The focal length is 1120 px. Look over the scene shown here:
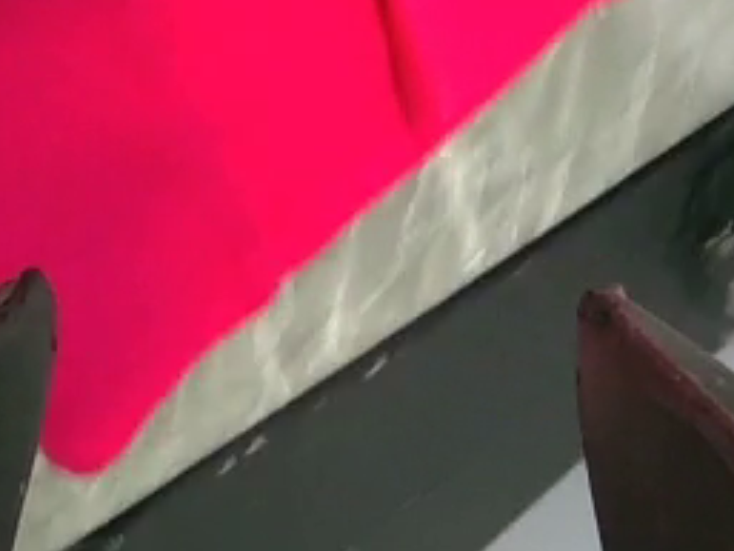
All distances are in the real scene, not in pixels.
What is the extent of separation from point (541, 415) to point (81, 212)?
9.75 inches

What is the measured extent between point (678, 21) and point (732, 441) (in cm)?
39.0

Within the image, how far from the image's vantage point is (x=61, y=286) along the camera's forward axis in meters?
0.271

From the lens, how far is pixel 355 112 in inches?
12.89

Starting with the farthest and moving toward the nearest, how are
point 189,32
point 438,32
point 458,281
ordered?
point 458,281 → point 438,32 → point 189,32

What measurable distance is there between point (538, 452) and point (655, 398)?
36.7cm

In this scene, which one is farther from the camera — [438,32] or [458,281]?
[458,281]

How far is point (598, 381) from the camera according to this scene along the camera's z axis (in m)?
0.136

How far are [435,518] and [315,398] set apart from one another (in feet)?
0.313

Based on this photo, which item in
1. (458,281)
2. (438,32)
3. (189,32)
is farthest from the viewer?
(458,281)

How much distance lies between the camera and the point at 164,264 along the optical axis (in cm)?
29.3

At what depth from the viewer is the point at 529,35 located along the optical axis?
0.376m

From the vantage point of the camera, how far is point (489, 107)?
0.377m

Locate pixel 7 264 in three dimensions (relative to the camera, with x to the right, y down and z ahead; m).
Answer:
(-0.083, -0.003, 0.258)

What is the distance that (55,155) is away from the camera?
257 mm

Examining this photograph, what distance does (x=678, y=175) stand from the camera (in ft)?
1.599

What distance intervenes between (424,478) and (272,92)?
0.563 feet

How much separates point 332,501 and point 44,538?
109 millimetres

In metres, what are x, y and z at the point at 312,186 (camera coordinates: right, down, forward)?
(-0.016, -0.026, 0.325)

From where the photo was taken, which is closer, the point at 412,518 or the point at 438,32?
the point at 438,32

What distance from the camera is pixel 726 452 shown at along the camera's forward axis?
9.2 centimetres

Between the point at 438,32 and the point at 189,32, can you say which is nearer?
the point at 189,32

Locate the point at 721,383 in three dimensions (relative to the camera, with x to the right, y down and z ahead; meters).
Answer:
(0.034, 0.010, 0.109)
